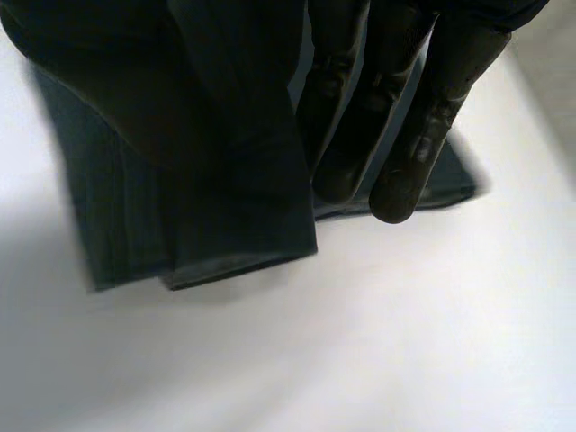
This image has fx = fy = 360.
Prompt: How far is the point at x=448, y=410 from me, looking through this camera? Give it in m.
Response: 0.227 m.

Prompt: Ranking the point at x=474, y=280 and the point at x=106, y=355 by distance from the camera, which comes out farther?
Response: The point at x=474, y=280.

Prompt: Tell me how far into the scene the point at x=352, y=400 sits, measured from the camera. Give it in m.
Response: 0.197 m.

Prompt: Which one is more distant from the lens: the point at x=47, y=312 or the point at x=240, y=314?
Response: The point at x=240, y=314.

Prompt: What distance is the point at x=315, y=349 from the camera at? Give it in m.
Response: 0.196 m.

